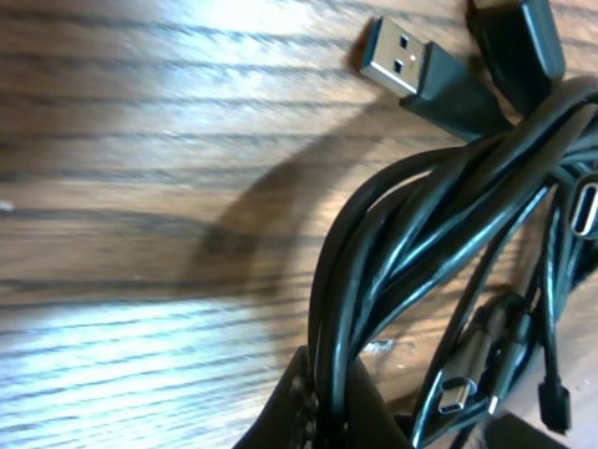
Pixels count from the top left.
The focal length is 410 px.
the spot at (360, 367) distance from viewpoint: 3.1 in
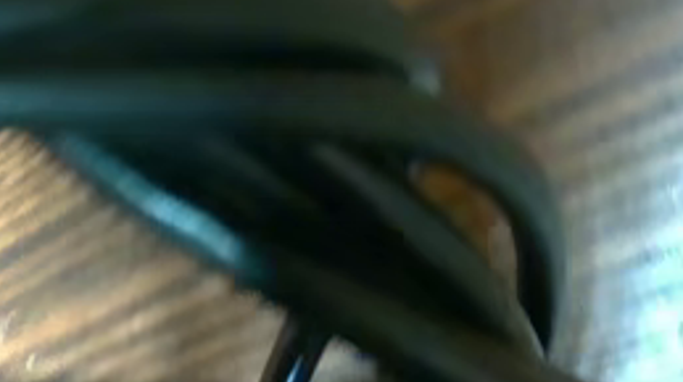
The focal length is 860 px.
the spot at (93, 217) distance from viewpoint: 4.5 in
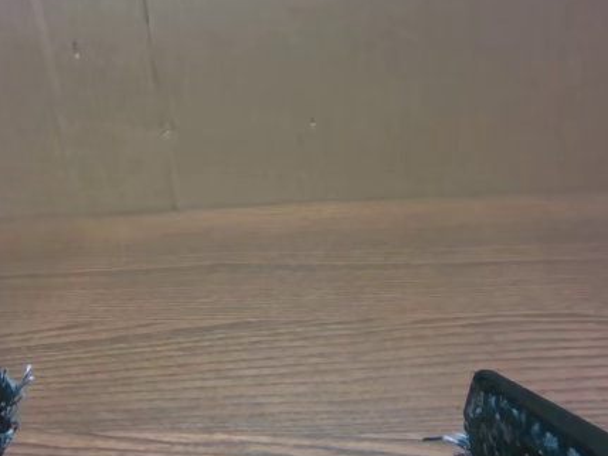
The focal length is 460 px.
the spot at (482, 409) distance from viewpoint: 3.8 in
